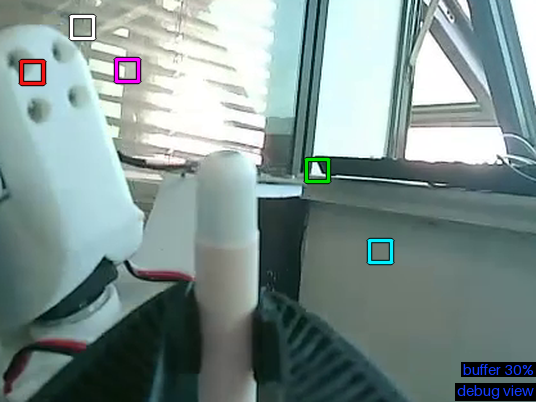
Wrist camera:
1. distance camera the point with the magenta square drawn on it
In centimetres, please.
64
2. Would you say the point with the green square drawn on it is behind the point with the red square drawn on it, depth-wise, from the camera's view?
Yes
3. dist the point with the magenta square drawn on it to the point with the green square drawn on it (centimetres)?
25
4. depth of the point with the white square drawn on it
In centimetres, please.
61
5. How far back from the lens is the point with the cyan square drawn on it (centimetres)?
62
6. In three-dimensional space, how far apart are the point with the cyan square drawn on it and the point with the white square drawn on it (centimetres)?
39
